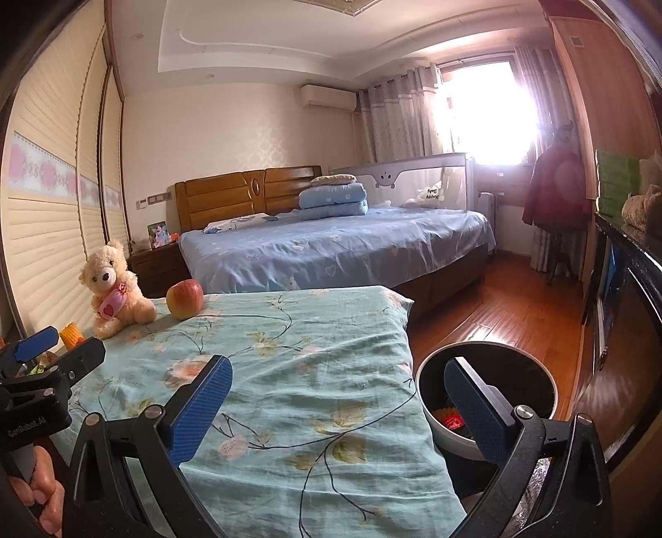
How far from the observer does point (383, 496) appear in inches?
5.54

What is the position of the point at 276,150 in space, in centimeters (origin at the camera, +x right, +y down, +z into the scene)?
(-70.9, -157.9, 266.1)

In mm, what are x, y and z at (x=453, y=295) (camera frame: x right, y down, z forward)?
(759, 74, 1537)

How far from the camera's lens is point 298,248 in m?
0.806

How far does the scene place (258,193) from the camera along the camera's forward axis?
2587 mm

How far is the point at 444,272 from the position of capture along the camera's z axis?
49.59 inches

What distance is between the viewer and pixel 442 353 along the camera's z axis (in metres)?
0.342

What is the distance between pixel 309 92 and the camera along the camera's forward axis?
8.294ft

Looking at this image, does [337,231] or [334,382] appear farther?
[337,231]

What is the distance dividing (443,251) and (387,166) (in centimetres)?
140.1

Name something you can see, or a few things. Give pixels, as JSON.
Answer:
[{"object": "trash bin", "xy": [426, 397]}]

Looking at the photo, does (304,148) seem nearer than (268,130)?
No

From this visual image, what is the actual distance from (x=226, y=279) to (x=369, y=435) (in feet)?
1.944

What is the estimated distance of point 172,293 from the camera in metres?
0.464

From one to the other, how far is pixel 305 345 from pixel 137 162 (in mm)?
2750

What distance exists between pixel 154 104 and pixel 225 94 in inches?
32.95

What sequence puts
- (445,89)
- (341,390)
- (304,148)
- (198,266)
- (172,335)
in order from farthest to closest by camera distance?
1. (304,148)
2. (445,89)
3. (198,266)
4. (172,335)
5. (341,390)

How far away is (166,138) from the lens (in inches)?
74.43
